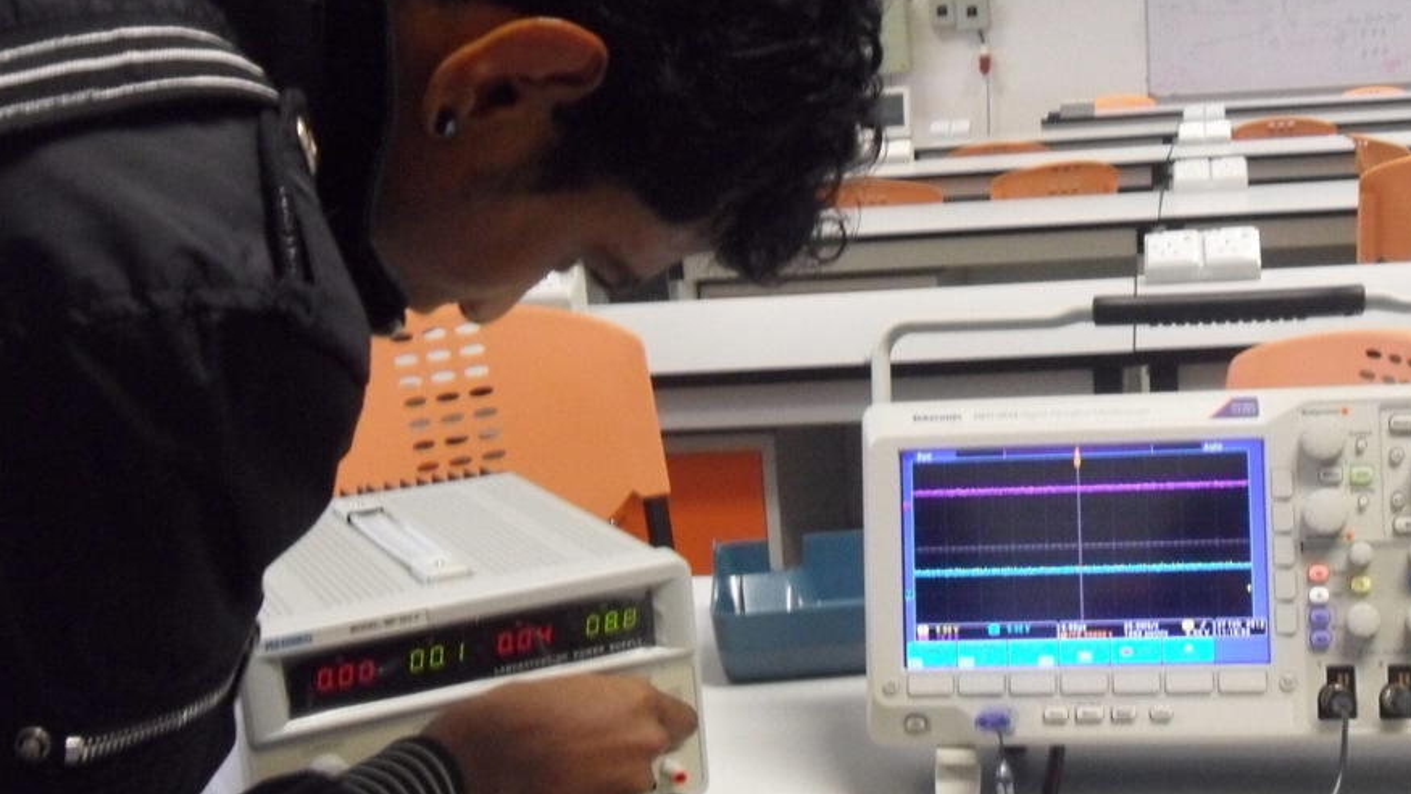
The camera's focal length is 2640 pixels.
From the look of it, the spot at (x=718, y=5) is 3.9 ft from the camera.
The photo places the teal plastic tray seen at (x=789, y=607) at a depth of 5.6 ft.
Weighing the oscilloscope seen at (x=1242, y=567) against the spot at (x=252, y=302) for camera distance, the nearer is the spot at (x=252, y=302).
